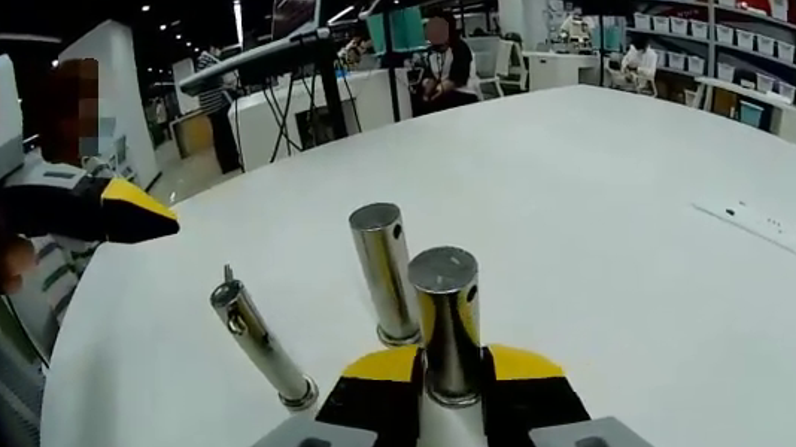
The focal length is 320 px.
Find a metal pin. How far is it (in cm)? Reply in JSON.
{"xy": [443, 274], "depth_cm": 8.4}
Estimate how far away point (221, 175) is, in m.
2.75
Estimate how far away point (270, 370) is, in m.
0.09
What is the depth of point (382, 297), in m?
0.12
